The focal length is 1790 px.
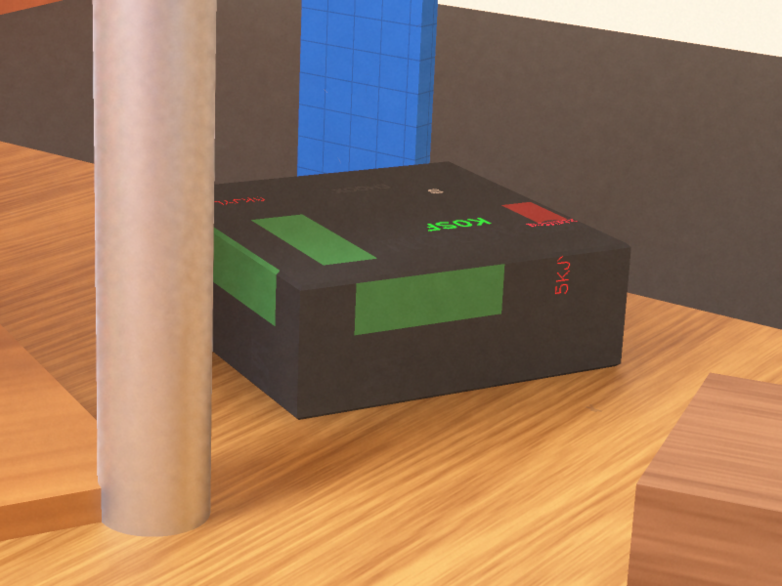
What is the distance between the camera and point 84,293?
16.96 inches

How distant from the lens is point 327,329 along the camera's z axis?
0.357 metres

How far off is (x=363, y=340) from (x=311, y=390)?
0.015 m

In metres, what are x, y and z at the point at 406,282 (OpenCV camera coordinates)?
(0.003, -0.002, 0.363)

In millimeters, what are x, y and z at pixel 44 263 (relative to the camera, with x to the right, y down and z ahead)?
(-87, -8, 452)

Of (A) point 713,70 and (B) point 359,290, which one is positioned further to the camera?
(A) point 713,70

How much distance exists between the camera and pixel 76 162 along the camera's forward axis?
21.55 inches

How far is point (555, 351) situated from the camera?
0.388 metres

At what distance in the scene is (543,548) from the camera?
12.26 inches

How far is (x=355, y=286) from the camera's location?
35.8 cm

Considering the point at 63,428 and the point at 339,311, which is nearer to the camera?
the point at 63,428

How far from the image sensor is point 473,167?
3.481 metres

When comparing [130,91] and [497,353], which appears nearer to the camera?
[130,91]

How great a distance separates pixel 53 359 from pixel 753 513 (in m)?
0.202

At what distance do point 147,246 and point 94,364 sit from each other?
0.325 ft

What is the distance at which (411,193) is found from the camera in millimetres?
421

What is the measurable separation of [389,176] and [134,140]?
153 mm
